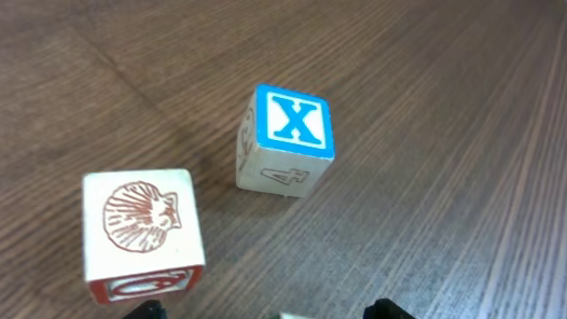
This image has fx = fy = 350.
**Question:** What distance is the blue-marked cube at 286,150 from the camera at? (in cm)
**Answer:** 12

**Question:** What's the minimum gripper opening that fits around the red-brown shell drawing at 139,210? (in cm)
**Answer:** 2

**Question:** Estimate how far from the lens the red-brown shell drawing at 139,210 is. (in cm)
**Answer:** 9

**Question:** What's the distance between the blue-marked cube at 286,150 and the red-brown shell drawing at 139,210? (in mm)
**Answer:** 52

